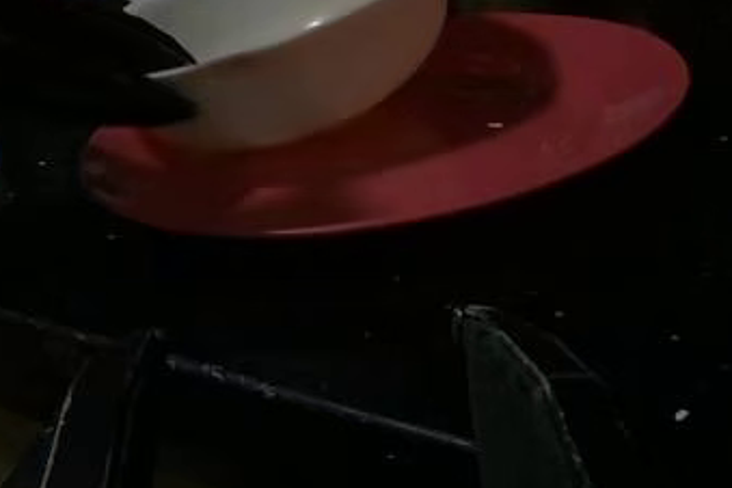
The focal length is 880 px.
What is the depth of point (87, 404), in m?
0.09
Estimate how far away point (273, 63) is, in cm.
25.6
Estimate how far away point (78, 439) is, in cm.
8.2
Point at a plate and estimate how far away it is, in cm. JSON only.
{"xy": [519, 102], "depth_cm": 30.2}
